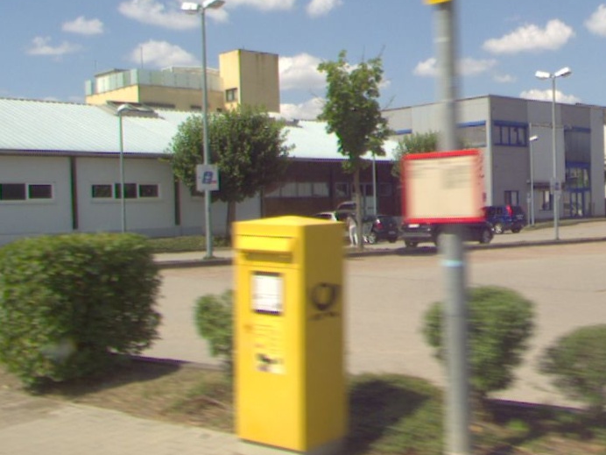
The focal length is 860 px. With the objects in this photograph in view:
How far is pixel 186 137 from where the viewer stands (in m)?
42.3

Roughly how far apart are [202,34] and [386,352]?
15.4 meters

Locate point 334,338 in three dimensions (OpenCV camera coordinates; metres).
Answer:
(0.19, 0.60, 4.92)

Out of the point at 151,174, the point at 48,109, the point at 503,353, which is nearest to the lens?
the point at 503,353

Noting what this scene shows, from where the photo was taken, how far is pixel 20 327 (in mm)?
7438

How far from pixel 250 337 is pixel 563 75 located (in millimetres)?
28788

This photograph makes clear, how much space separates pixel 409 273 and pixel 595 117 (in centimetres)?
5489

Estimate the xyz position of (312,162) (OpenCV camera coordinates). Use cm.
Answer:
(68, -348, 4930)

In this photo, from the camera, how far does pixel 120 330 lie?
7.48 m

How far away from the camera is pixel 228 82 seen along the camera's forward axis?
7635 cm

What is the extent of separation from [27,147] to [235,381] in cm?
3611

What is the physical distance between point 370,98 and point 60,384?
19.9 meters

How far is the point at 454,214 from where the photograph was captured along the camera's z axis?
428 cm

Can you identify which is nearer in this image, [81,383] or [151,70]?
[81,383]

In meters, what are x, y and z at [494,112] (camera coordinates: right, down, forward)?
(13.79, -7.98, 60.75)

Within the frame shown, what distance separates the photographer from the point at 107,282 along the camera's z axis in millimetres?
7385

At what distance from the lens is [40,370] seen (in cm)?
734

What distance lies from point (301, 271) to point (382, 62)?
2200cm

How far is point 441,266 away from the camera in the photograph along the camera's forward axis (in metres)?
21.6

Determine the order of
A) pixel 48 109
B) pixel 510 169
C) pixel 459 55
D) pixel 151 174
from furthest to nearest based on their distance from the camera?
pixel 510 169, pixel 48 109, pixel 151 174, pixel 459 55

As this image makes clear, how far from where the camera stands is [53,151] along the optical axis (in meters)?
40.3

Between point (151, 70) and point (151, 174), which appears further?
point (151, 70)

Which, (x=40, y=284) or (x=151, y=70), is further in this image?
(x=151, y=70)
